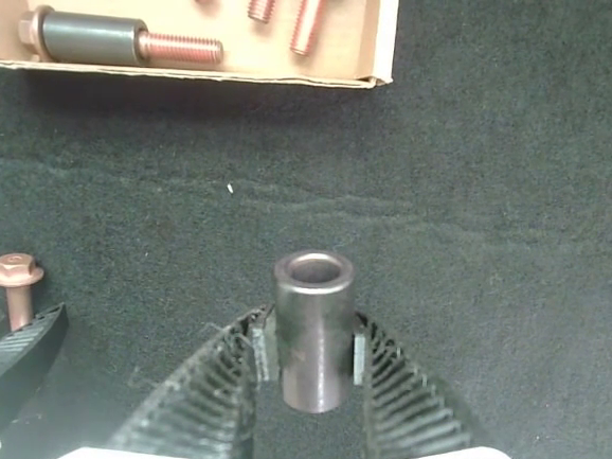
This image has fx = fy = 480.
Operator: open gripper how much for the grey sleeve, in centimeters?
Robot: 1.9 cm
Operator: Actual length of the grey sleeve, please. I need it in centimeters.
Robot: 4.2 cm
Operator: What is the depth value of the cardboard box, in centimeters?
Robot: 17.8 cm
Operator: Compute the depth of the grey sleeve in camera coordinates. I need it in centimeters.
Robot: 11.4 cm
Operator: Compute the norm of the vector from the cardboard box at (200,71) to the grey sleeve at (313,330). I need it in centimeters.
Robot: 11.5 cm
